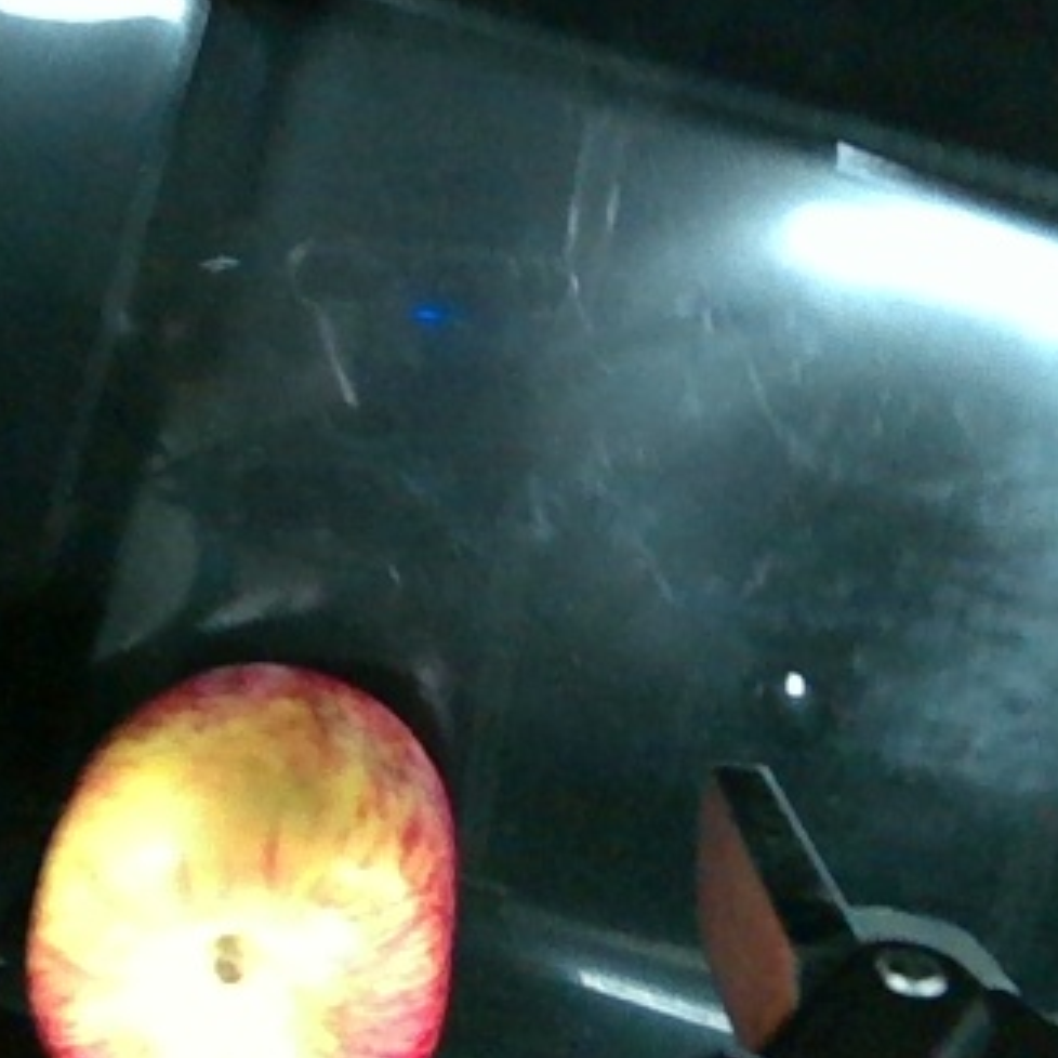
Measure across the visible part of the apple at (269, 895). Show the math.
Actual span ~ 6.5 cm
Edge pixels: (37, 895), (455, 895)
Apparent span = 455 - 37 = 418 px
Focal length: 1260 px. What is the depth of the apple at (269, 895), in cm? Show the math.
Distance from the camera = focal length * actual span / apparent span = 1260 * 6.5 / 418 = 19.6 cm
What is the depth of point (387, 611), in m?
0.25
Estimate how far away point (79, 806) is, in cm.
20.0
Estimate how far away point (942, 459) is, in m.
0.24
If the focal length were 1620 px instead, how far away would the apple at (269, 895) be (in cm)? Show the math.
Distance from the camera = focal length * actual span / apparent span = 1620 * 6.5 / 418 = 25.2 cm
